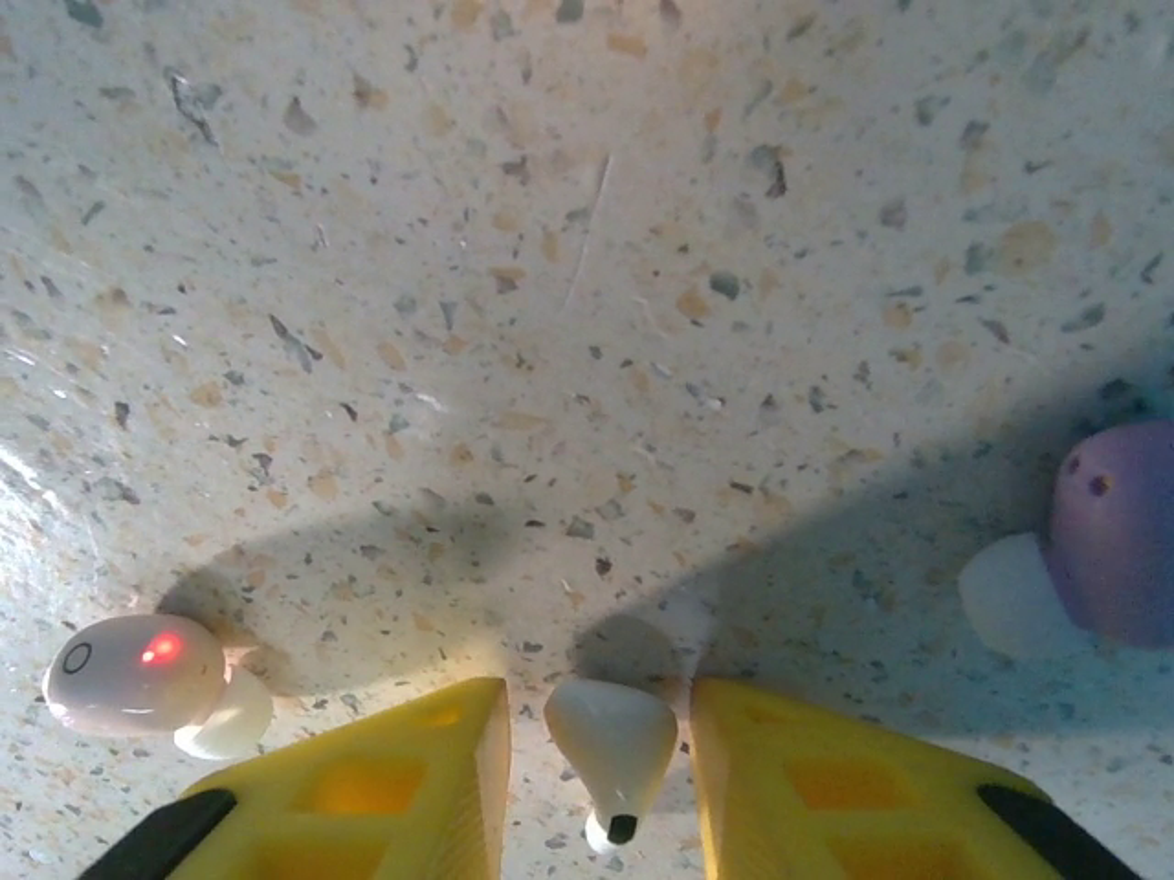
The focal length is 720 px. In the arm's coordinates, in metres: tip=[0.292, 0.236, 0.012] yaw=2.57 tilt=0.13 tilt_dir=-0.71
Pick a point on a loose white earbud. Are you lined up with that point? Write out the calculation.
Loose white earbud: at (611, 737)
Going straight down, the gripper lands at: (600, 714)
Gap right in the image ≈ 0.002 m
Gap up in the image ≈ 0.002 m
Image right, in the arm's axes = (cos(yaw), sin(yaw)) = (cos(2.57), sin(2.57)) = (-0.841, 0.541)
Image up, in the arm's axes = (-sin(yaw), cos(yaw)) = (-0.541, -0.841)
Move = gap right × image right + gap up × image up = 0.002 × (-0.841, 0.541) + 0.002 × (-0.541, -0.841) = (-0.003, -0.001) m
Target = tip + move = (0.292, 0.236) + (-0.003, -0.001) = (0.289, 0.235) m
Distance to move = √((-0.003)² + (-0.001)²) = 0.003 m
Lined up (within 0.02 m)? 0.003 < 0.02, so yes
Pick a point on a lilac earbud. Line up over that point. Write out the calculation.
Lilac earbud: at (1116, 534)
Going straight down, the gripper lands at: (600, 714)
Gap right in the image ≈ 0.046 m
Gap up in the image ≈ 0.037 m
Image right, in the arm's axes = (cos(yaw), sin(yaw)) = (cos(2.57), sin(2.57)) = (-0.841, 0.541)
Image up, in the arm's axes = (-sin(yaw), cos(yaw)) = (-0.541, -0.841)
Move = gap right × image right + gap up × image up = 0.046 × (-0.841, 0.541) + 0.037 × (-0.541, -0.841) = (-0.059, -0.006) m
Target = tip + move = (0.292, 0.236) + (-0.059, -0.006) = (0.233, 0.230) m
Distance to move = √((-0.059)² + (-0.006)²) = 0.059 m
Lined up to begin with (within 0.02 m)? 0.059 ≥ 0.02, so no
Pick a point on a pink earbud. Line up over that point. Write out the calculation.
Pink earbud: at (132, 675)
Going straight down, the gripper lands at: (600, 714)
Gap right in the image ≈ -0.057 m
Gap up in the image ≈ 0.009 m
Image right, in the arm's axes = (cos(yaw), sin(yaw)) = (cos(2.57), sin(2.57)) = (-0.841, 0.541)
Image up, in the arm's axes = (-sin(yaw), cos(yaw)) = (-0.541, -0.841)
Move = gap right × image right + gap up × image up = -0.057 × (-0.841, 0.541) + 0.009 × (-0.541, -0.841) = (0.043, -0.038) m
Target = tip + move = (0.292, 0.236) + (0.043, -0.038) = (0.335, 0.198) m
Distance to move = √(0.043² + (-0.038)²) = 0.057 m
Lined up to begin with (within 0.02 m)? 0.057 ≥ 0.02, so no
